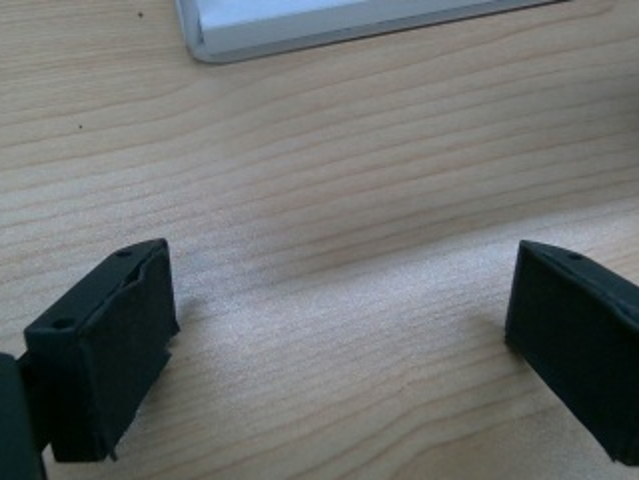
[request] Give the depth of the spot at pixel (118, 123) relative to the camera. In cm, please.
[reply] 13.1 centimeters.
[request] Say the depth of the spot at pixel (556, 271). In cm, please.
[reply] 7.8 centimeters.
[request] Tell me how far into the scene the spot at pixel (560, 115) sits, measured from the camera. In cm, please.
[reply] 14.0 centimeters.
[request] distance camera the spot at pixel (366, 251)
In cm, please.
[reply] 11.4 centimeters.
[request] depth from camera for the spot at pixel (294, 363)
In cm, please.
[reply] 9.9 centimeters.
